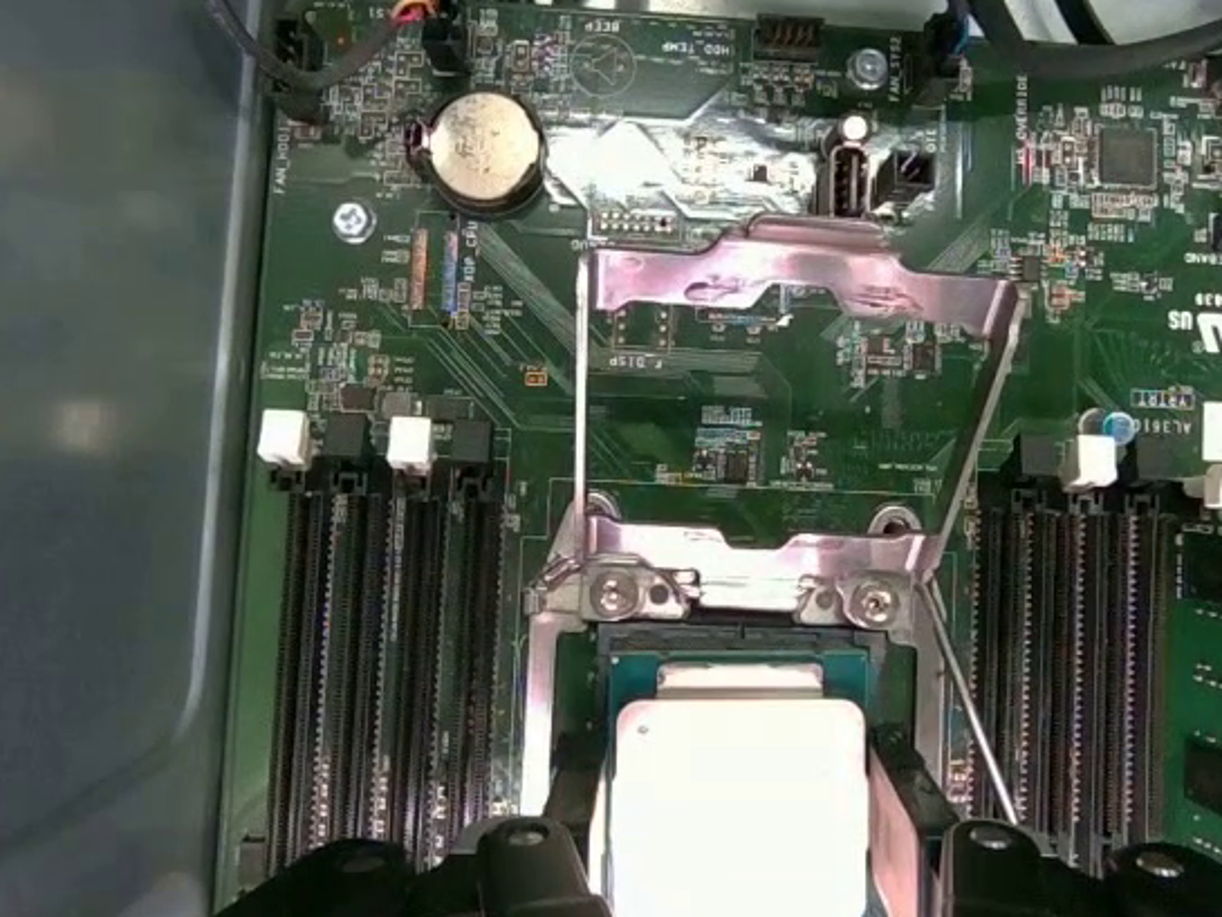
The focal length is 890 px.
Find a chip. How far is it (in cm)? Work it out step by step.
Location: (1126, 151)
Endpoints: (1099, 158), (1158, 158)
Apparent span = 1158 - 1099 = 59 px
True span: about 1.2 cm
Depth = focal length * true span / apparent span = 890 * 1.2 / 59 = 18.1 cm
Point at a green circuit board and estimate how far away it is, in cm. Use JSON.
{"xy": [776, 420], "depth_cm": 16.5}
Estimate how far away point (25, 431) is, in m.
0.105
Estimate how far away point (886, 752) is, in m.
0.144
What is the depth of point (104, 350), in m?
0.120
